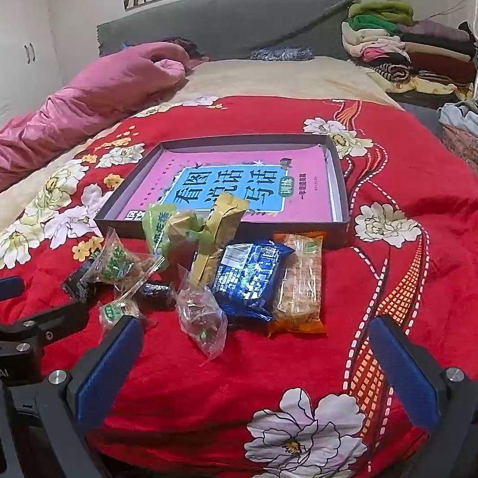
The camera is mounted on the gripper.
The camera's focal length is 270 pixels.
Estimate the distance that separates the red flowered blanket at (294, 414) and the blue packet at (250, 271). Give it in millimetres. 122 mm.
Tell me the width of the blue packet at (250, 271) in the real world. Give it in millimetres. 53 mm.
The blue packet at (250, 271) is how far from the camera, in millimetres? 225 mm.
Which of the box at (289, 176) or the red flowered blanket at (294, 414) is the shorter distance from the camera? The red flowered blanket.
